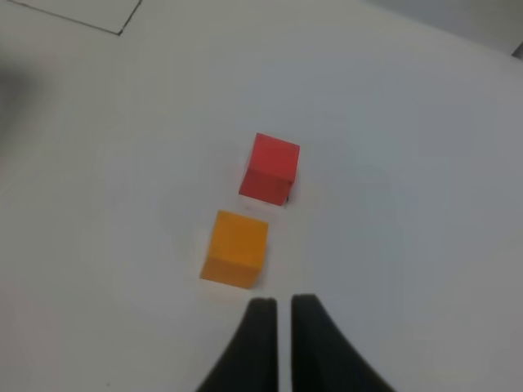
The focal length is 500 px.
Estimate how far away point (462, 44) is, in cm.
67.5
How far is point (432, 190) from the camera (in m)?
0.497
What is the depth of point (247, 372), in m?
0.084
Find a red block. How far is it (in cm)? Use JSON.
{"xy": [270, 177], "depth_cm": 40.3}
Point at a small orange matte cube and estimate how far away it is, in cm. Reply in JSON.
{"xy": [239, 241], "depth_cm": 35.6}
